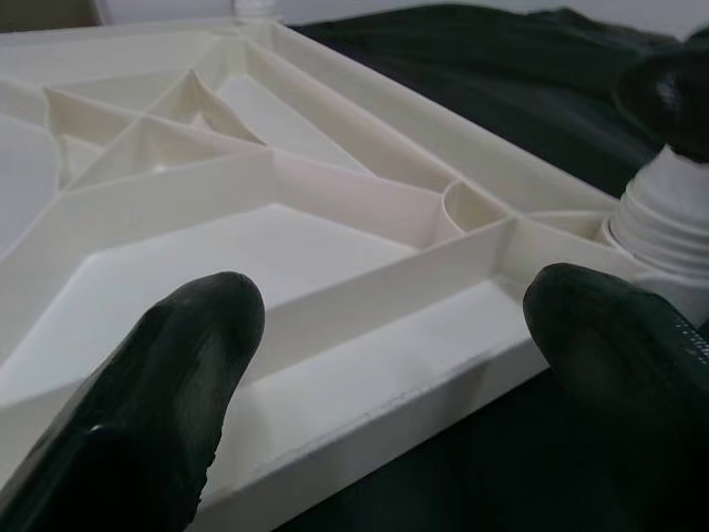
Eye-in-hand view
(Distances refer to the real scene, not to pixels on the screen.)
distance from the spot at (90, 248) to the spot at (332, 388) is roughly 13 cm
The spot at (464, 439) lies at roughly 14 cm from the camera.
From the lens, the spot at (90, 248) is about 20 cm away.
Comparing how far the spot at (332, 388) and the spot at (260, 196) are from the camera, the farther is the spot at (260, 196).
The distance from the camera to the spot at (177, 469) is 6 cm.
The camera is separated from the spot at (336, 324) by 16 cm.
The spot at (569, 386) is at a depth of 8 cm.
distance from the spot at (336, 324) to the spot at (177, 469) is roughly 10 cm
